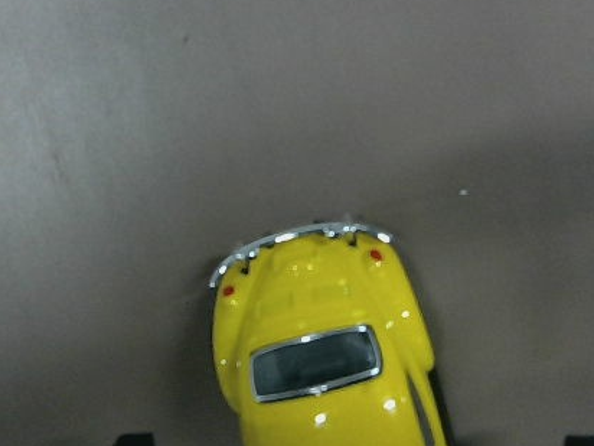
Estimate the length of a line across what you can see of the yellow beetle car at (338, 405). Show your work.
True span ≈ 4.0 cm
Edges: (242, 431), (429, 381)
Apparent span = √((429 − 242)² + (431 − 381)²) = 194 px
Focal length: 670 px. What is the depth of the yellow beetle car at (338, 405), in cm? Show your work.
Depth = focal length × true span ÷ apparent span = 670 × 4.0 ÷ 194 = 13.8 cm
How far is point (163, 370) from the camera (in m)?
0.170
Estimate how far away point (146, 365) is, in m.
0.170
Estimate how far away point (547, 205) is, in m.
0.156
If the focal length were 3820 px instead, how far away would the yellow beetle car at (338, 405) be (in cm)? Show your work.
Depth = focal length × true span ÷ apparent span = 3820 × 4.0 ÷ 194 = 78.8 cm
